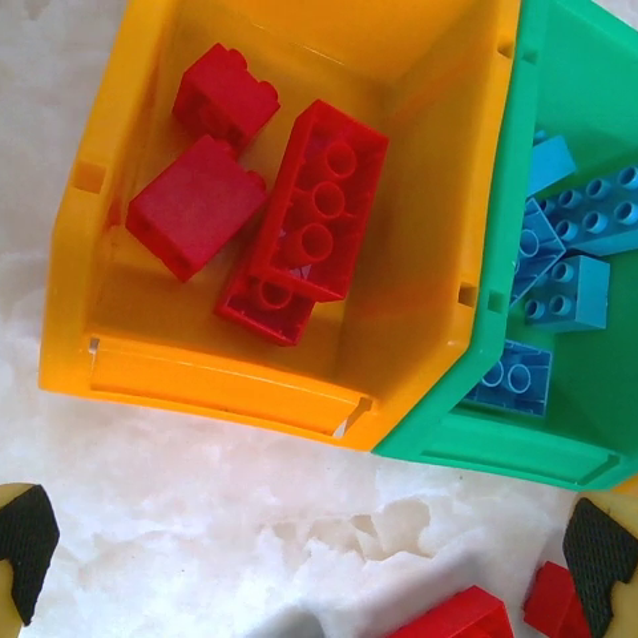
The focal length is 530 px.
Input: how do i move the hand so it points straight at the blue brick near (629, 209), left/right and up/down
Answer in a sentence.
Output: Slide 5 inches right and 1 inch up.
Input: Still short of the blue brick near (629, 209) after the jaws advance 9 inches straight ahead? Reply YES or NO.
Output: NO
